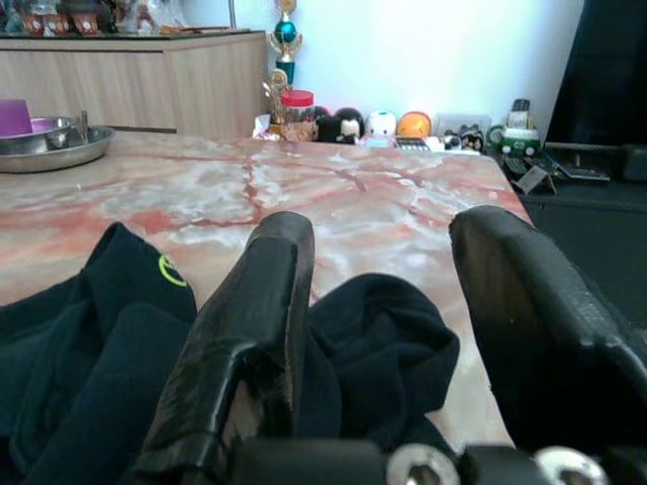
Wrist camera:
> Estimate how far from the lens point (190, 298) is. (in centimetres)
24.2 centimetres
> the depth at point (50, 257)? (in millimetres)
350 millimetres
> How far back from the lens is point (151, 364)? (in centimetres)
16.8 centimetres
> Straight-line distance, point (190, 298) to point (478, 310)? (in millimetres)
193 millimetres
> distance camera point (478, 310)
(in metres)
0.086 metres
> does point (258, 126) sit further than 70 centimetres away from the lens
Yes
